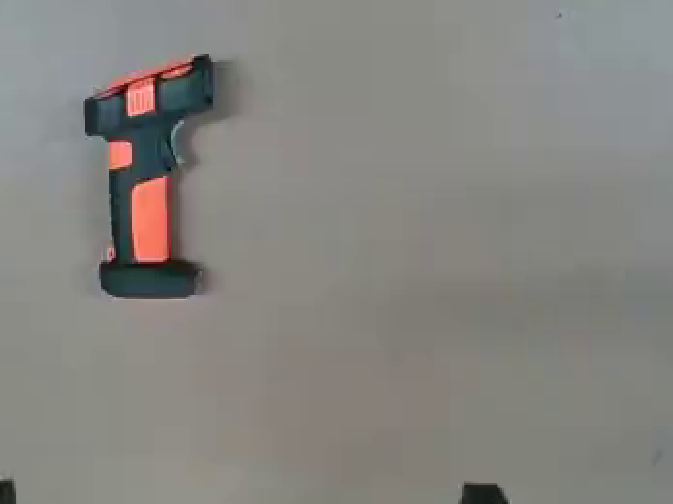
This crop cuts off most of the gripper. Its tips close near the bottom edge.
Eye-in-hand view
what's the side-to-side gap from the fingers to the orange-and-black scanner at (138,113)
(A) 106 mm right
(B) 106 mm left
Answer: B
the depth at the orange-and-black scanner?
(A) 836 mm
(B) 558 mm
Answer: B
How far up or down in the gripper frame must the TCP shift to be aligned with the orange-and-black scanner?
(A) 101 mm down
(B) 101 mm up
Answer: B
